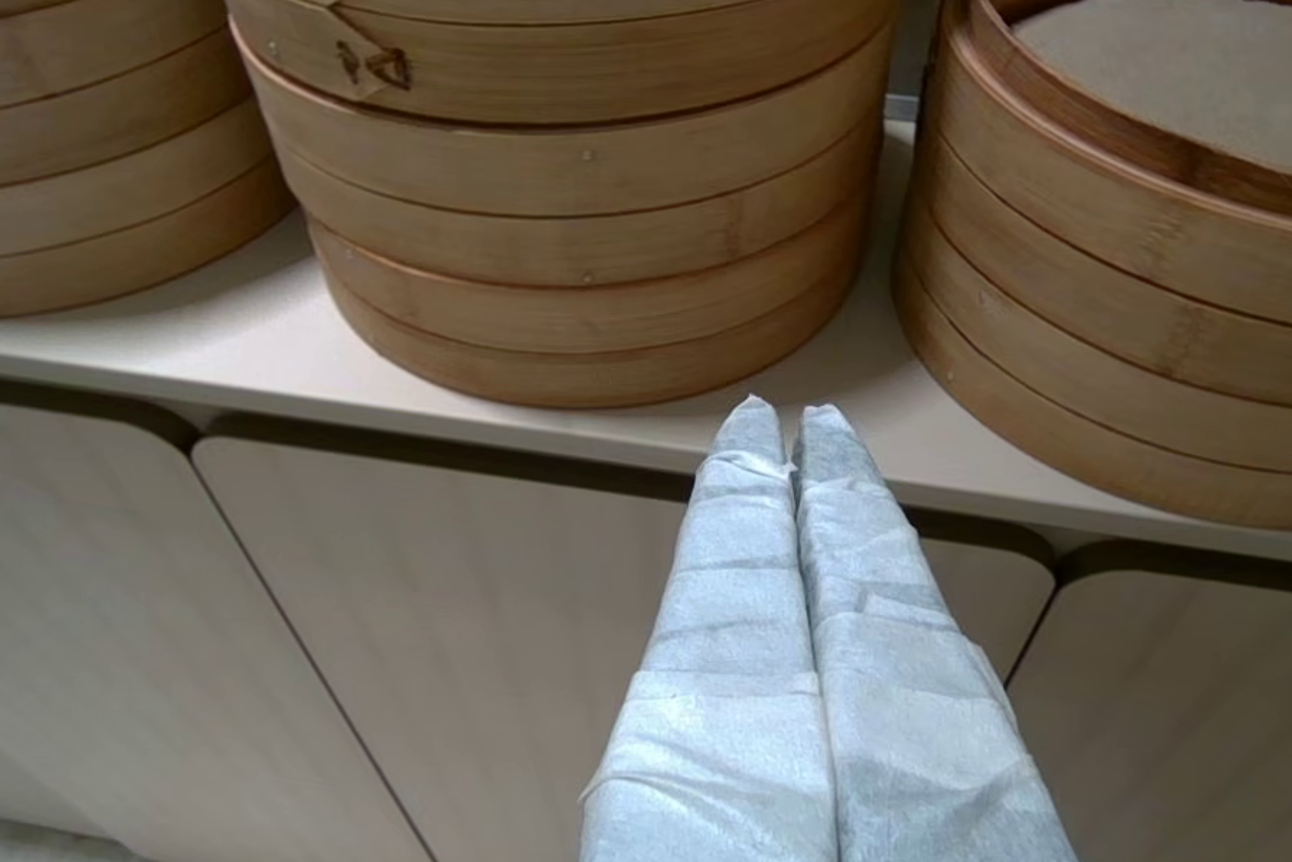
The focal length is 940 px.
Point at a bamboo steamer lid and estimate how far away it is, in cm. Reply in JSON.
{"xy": [654, 65], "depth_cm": 30.3}
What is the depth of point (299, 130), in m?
0.363
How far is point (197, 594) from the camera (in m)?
0.597
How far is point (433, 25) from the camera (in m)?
0.297
